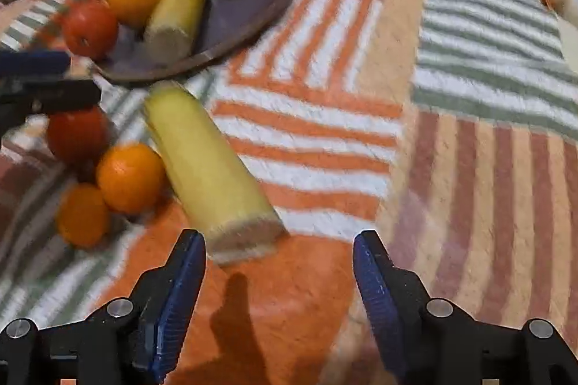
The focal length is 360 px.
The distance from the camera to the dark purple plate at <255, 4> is 11.0 inches.
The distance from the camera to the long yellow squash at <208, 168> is 6.2 inches.
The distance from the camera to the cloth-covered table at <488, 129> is 7.2 inches.
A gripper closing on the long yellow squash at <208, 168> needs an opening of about 1.4 inches.
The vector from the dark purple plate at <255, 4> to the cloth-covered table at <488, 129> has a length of 8.1 inches.
